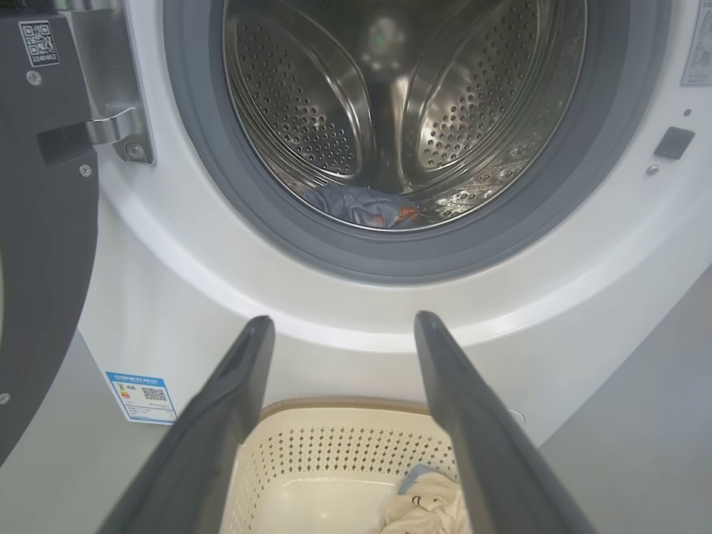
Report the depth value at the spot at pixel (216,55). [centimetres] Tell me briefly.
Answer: Roughly 23.1 cm from the viewpoint.
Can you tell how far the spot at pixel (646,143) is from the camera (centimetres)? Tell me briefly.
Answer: Around 26.5 cm.
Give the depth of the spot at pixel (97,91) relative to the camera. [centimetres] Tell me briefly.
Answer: Approximately 21.7 cm.
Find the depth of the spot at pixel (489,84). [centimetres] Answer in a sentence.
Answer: The camera is 53.5 cm from the spot at pixel (489,84).
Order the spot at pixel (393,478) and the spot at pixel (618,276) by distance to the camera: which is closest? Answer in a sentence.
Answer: Pretty sure it's the spot at pixel (618,276).
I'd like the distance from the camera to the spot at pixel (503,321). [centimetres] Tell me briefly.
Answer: Approximately 36.6 cm.
